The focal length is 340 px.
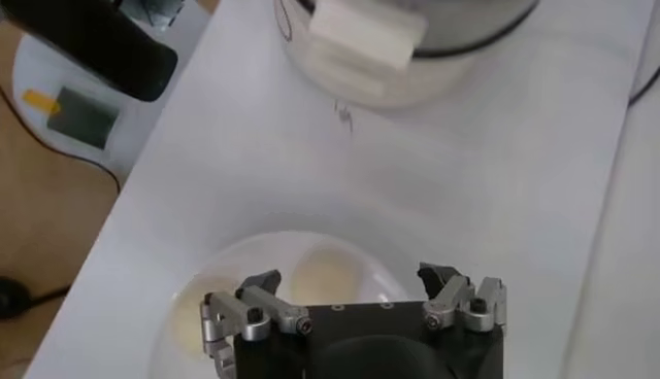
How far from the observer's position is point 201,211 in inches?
16.13

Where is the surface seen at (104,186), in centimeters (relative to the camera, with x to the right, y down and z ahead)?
(-71.0, -2.8, 104.8)

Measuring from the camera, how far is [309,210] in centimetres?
43.0

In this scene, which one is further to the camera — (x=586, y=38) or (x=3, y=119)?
(x=3, y=119)

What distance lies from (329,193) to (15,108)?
3.154ft

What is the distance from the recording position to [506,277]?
457 mm

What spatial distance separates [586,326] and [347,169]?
15.19 inches

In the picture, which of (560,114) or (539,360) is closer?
(539,360)

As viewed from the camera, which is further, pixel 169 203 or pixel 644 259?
pixel 644 259

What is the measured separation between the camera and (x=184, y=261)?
40.0 centimetres

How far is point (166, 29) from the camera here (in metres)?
0.969

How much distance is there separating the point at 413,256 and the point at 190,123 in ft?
1.085

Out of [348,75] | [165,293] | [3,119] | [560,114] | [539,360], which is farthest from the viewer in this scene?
[3,119]

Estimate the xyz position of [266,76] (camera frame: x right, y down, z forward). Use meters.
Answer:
(-0.087, -0.156, 0.445)

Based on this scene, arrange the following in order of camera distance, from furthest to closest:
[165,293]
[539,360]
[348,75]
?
[539,360] > [165,293] > [348,75]

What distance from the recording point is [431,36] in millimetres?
262

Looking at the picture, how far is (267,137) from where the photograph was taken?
0.435m

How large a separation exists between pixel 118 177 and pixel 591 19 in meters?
1.159

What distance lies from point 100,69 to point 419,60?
851 millimetres

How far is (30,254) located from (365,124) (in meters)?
1.135

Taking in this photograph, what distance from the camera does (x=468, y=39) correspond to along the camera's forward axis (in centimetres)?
27.4

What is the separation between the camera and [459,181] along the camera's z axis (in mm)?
467

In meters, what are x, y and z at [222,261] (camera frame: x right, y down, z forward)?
(-0.128, 0.076, 0.393)
